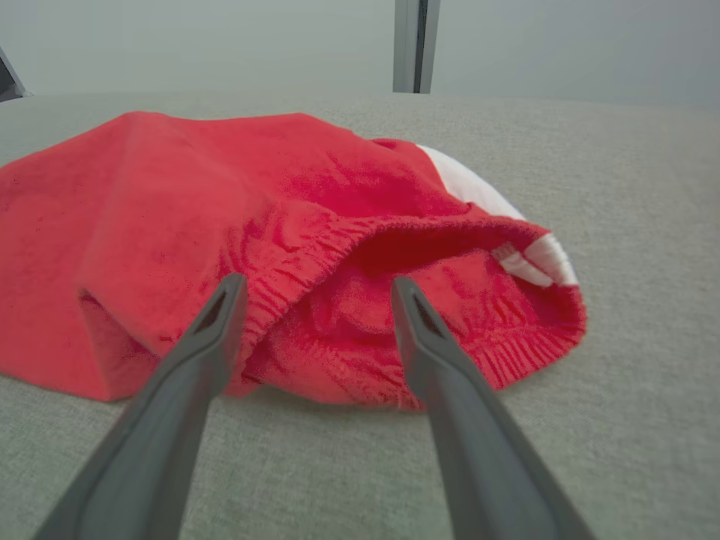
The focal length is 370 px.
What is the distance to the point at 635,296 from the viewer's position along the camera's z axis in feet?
0.541

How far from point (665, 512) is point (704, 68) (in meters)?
0.662

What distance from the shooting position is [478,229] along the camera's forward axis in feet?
0.471

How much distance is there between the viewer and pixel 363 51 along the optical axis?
0.610 m

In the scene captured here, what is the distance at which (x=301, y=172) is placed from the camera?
0.179 metres

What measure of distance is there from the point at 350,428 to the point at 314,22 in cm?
66.2

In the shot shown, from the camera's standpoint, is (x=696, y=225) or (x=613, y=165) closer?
(x=696, y=225)

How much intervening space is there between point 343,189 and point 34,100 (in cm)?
53.6

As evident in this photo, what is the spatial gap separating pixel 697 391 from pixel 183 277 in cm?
18.4

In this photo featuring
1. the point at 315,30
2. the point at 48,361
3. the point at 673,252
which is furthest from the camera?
the point at 315,30

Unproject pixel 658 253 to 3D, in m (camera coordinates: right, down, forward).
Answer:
(0.139, -0.008, 0.183)

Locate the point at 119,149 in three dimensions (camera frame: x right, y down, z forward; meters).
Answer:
(-0.122, -0.062, 0.174)

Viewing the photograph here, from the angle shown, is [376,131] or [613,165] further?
[376,131]

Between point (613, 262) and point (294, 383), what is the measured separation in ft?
0.509

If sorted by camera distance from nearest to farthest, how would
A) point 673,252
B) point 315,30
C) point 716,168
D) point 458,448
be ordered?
point 458,448
point 673,252
point 716,168
point 315,30

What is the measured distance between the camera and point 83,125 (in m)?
0.334

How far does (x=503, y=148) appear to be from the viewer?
25.9 centimetres

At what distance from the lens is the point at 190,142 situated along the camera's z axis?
0.582 feet

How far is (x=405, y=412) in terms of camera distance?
13.0 centimetres

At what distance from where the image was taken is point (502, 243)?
0.490 ft

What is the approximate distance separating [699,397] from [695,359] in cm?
1.6

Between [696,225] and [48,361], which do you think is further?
[696,225]

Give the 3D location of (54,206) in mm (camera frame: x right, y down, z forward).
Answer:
(-151, -31, 165)
